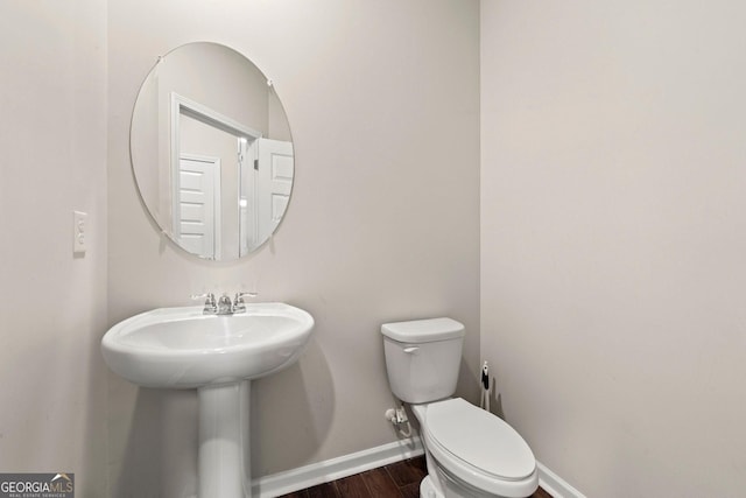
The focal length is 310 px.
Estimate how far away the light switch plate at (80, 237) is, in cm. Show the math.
Edge pixels: (80, 211), (80, 257)
Physical size ≈ 13.6 cm
Size in the image = 257 − 211 = 46 px
Depth = focal length × physical size ÷ size in the image = 310 × 13.6 ÷ 46 = 91.7 cm
